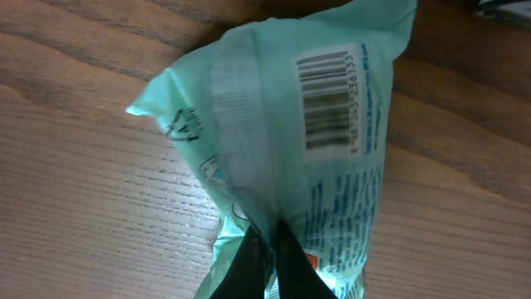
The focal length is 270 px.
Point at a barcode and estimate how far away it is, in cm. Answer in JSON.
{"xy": [327, 77], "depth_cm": 7.3}
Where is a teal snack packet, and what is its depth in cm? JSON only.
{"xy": [266, 105], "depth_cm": 7.5}
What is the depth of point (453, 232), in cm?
11.1
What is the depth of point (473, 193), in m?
0.104
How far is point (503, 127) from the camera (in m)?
0.094
